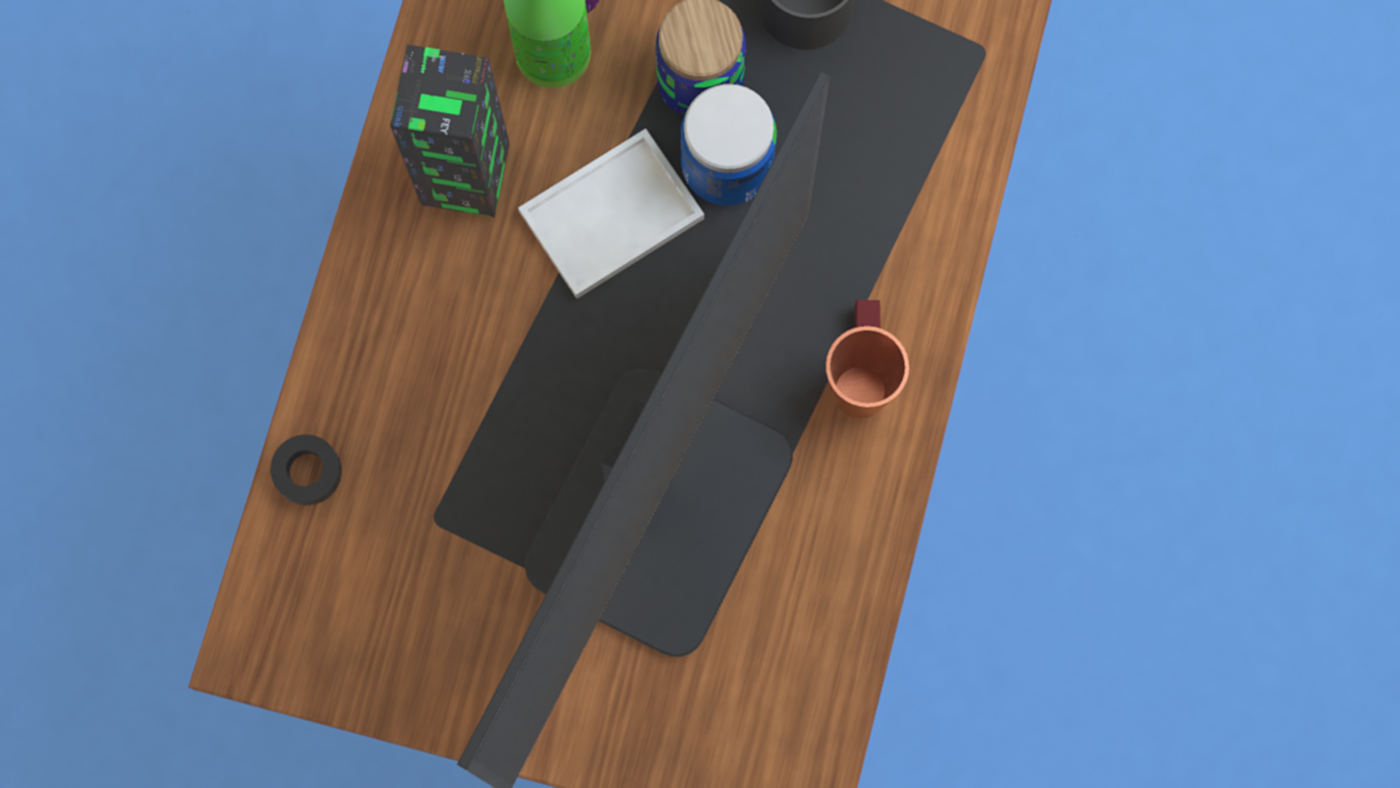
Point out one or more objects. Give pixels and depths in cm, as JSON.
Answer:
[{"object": "tray", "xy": [611, 213], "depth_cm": 208.1}]

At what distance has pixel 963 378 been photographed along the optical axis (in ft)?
9.267

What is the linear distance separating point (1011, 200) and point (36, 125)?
1220 mm

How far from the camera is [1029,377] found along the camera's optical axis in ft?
9.268

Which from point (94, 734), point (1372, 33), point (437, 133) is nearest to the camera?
point (437, 133)

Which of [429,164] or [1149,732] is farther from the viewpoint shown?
[1149,732]

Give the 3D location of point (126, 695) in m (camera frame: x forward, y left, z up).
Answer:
(2.740, 0.678, -0.357)

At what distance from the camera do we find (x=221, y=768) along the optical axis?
2.721m

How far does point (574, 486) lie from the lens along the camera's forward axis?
79.50 inches

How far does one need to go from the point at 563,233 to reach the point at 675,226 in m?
0.101

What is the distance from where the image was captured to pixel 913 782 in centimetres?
271.8

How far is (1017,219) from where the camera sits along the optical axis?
2.869 meters

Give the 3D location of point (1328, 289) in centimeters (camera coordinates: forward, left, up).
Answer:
(284.9, -77.3, 12.9)

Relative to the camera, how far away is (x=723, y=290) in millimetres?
1661

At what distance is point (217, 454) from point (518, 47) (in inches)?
37.35

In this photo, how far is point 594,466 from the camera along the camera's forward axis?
2023 millimetres

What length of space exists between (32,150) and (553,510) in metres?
1.194

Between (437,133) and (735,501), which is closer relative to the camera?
(437,133)
